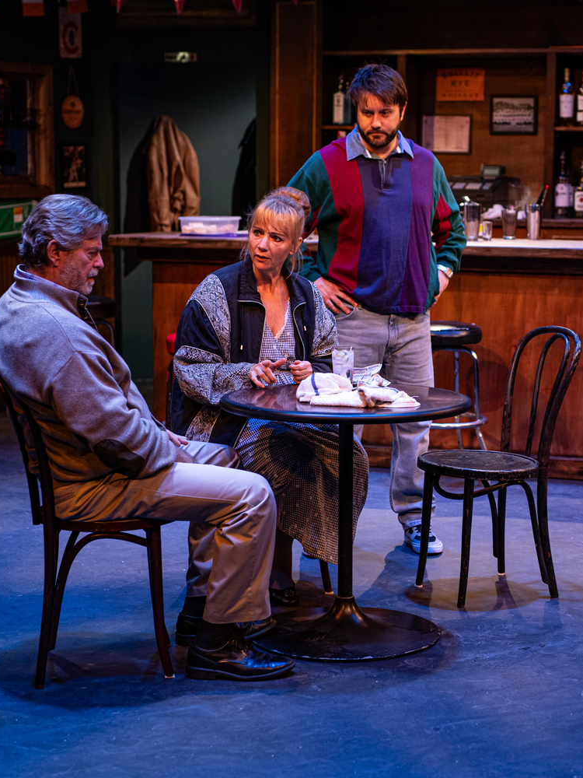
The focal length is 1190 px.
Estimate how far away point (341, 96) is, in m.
7.566
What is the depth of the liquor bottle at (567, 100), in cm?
727.0
